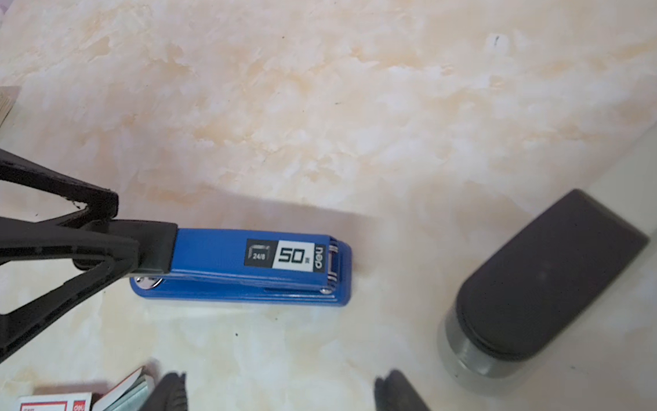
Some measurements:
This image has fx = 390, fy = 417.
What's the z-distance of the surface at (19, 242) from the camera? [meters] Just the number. 0.136
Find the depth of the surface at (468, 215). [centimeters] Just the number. 21.3
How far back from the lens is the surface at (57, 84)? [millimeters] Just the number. 380
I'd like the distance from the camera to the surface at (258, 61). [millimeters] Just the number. 297
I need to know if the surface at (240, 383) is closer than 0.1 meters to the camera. No
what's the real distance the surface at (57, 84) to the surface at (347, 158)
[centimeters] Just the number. 34.6
